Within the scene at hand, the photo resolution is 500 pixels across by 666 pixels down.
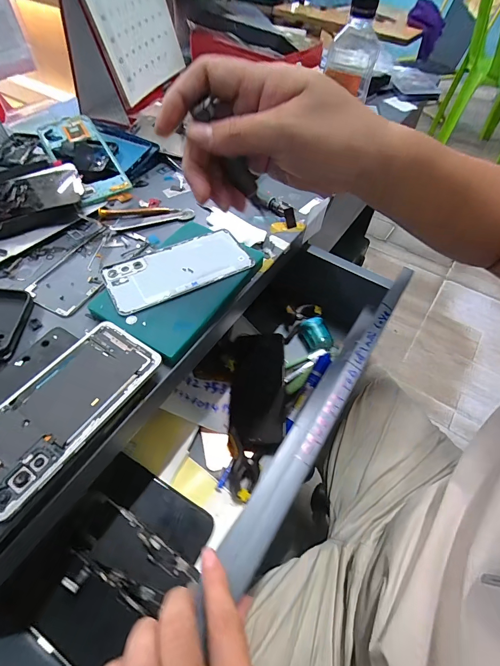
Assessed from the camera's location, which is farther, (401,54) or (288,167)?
(401,54)

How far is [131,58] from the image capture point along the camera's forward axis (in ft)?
1.796

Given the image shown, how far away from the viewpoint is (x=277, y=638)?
0.364 m

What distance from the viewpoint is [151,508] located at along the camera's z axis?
36.9cm

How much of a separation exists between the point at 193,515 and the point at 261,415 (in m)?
0.144

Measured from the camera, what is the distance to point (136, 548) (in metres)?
0.340

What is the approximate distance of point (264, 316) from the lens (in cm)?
57.3

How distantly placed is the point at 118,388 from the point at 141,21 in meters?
0.638

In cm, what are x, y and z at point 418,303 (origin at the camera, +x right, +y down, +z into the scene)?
(66.1, -11.4, 130.9)

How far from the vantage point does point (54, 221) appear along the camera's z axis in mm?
403

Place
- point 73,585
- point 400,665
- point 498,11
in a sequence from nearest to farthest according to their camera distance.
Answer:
point 400,665 → point 73,585 → point 498,11

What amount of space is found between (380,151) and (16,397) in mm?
328

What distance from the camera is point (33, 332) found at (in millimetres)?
324

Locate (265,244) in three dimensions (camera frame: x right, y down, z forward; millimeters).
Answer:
(19, -108, 409)

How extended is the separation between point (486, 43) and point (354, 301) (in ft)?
6.971

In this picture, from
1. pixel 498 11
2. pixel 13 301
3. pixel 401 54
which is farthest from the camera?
pixel 498 11

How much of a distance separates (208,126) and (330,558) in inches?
19.65

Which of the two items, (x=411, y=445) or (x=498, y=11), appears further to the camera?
(x=498, y=11)

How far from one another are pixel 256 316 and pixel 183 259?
234mm

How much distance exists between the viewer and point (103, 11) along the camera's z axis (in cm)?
48.7

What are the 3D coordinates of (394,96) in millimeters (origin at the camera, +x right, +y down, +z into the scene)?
(290, -477, 672)

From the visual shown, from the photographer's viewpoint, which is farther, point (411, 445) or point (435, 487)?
point (411, 445)

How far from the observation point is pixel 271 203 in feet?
1.478
